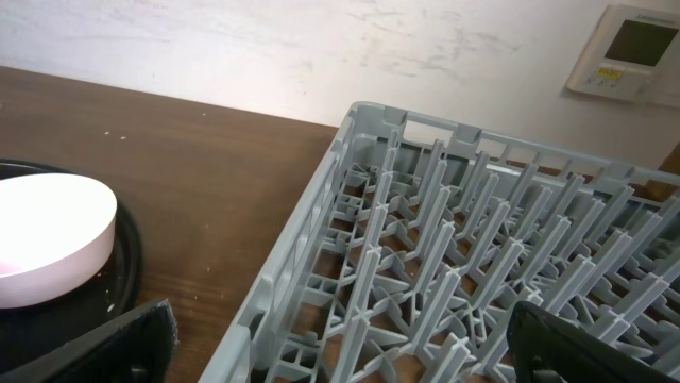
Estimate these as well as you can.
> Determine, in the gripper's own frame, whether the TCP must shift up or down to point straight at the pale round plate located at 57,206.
down
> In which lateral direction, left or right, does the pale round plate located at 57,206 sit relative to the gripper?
left
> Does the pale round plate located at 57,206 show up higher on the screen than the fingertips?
yes
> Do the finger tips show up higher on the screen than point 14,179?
no
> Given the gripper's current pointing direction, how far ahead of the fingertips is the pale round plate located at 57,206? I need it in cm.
19.4cm
